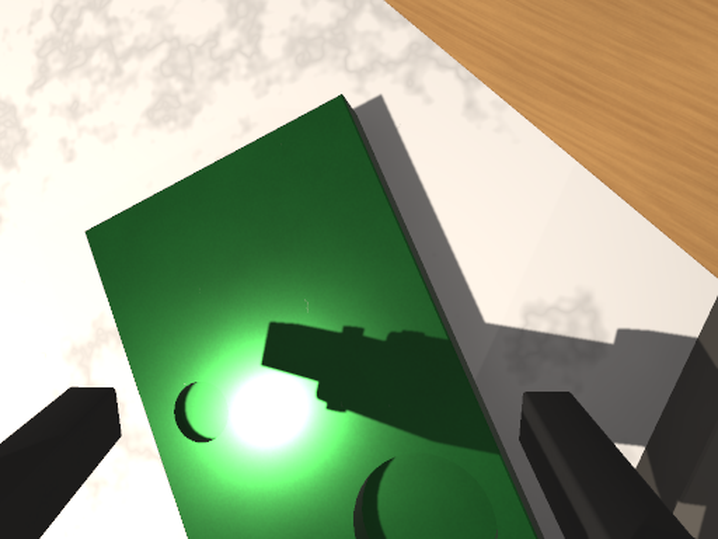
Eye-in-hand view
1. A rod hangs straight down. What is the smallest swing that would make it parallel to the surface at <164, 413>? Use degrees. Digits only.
90
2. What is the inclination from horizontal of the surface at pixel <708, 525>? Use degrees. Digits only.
0
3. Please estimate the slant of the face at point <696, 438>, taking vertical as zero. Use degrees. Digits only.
0
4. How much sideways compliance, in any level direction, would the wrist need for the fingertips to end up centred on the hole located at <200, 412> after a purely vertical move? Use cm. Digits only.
5
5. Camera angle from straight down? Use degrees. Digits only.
15
